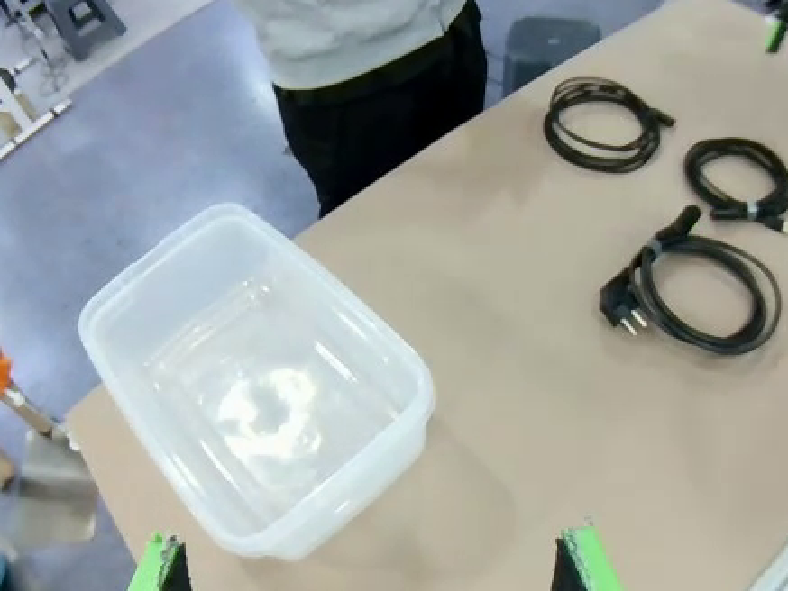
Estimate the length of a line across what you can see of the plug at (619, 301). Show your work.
Real size ≈ 5.3 cm
Edge pixels: (612, 280), (629, 332)
Size in pixels = √((629 - 612)² + (332 - 280)²) = 55 px
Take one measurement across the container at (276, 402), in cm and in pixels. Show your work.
Real size ≈ 21.3 cm
Edge pixels: (156, 462), (355, 296)
Size in pixels = √((355 - 156)² + (462 - 296)²) = 259 px
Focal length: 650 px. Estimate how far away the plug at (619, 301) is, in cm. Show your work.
Distance from the camera = focal length × real size / size in pixels = 650 × 5.3 / 55 = 62.6 cm
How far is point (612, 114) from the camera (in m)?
0.759
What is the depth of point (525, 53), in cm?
160.0
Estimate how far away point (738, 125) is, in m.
0.713
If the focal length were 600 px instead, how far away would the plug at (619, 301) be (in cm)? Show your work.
Distance from the camera = focal length × real size / size in pixels = 600 × 5.3 / 55 = 57.8 cm
